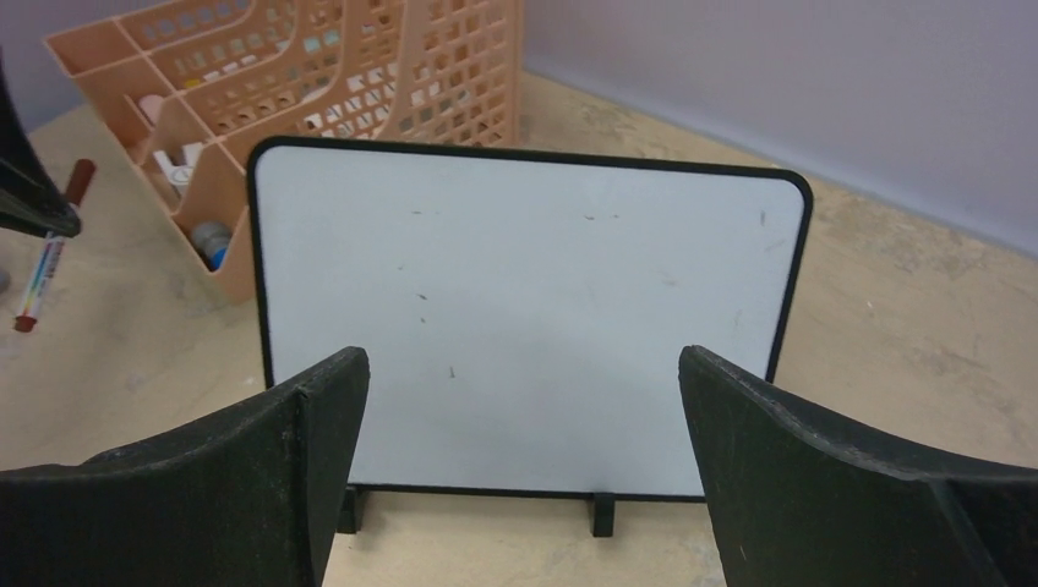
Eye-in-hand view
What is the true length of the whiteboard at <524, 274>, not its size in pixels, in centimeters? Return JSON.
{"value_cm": 29.6}
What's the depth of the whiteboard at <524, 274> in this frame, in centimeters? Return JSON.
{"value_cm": 29.0}
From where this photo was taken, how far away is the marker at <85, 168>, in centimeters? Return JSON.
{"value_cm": 51.8}
